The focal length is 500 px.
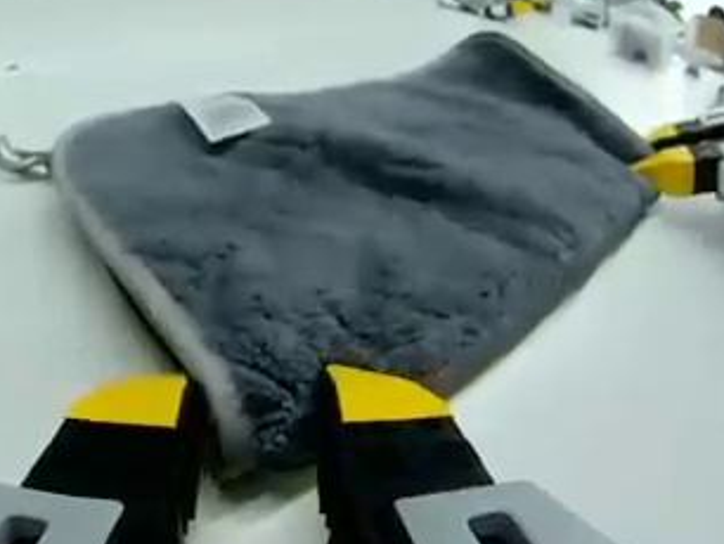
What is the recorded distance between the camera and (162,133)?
7.54 inches

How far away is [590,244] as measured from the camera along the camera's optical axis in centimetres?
20.6

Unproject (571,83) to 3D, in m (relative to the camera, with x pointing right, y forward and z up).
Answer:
(0.151, 0.311, 0.119)

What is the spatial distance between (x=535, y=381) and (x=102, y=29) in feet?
1.669

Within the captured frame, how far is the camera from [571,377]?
6.55 inches

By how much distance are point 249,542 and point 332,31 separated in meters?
0.581

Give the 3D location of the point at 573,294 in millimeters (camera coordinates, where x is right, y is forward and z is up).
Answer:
(92, 206, -14)

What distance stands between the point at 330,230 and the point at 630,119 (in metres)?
0.462

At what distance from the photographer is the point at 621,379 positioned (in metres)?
0.167

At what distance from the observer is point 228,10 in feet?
1.948

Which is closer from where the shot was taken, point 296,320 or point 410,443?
point 410,443

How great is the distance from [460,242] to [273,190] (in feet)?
0.234

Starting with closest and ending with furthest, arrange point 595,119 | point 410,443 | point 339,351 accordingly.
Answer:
point 410,443
point 339,351
point 595,119

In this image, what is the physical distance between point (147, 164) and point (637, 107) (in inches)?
23.06

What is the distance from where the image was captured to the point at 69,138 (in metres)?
0.178

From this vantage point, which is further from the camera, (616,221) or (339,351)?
(616,221)

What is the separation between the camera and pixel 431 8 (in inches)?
37.99

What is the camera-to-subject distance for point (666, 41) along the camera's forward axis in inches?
35.03

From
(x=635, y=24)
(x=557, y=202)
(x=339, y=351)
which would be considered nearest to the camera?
(x=339, y=351)

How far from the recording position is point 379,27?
64.3cm

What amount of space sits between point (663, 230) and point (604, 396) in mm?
168

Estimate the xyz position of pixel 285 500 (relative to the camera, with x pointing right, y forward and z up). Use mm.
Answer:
(-15, 114, -57)

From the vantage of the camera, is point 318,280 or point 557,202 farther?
point 557,202
